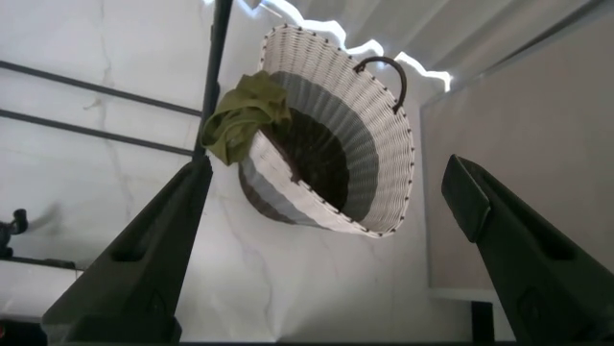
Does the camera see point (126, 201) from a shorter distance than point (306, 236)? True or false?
True.

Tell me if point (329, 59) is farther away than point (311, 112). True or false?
False.

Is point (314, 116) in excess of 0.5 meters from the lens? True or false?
True.

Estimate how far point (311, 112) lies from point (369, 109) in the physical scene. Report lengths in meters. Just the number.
0.221

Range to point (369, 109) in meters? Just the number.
0.815

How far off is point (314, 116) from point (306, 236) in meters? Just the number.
0.406

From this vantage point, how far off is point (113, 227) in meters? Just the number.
0.868

